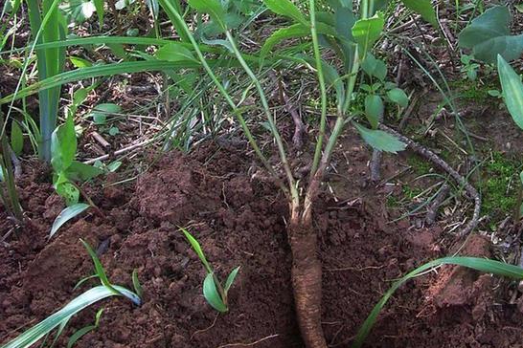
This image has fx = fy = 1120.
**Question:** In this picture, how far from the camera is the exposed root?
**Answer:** 39.9 in

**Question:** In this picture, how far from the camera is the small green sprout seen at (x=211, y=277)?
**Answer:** 37.7 in

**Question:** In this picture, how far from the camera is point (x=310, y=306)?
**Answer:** 39.7 in

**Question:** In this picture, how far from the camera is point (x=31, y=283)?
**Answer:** 38.4 in

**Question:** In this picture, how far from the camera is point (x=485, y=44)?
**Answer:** 44.4 in

